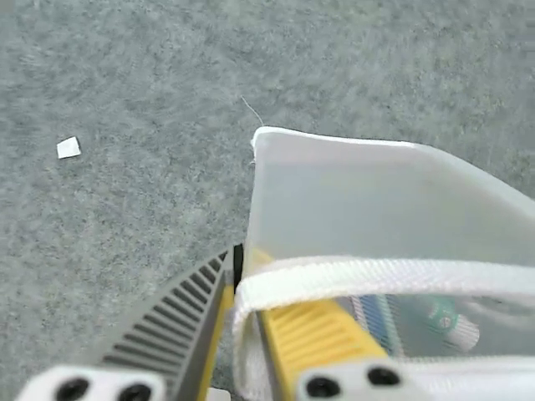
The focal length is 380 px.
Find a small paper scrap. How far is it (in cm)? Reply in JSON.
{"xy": [69, 148], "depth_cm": 26.0}
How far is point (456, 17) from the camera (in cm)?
28.6
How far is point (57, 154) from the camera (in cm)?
26.1
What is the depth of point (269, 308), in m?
0.099
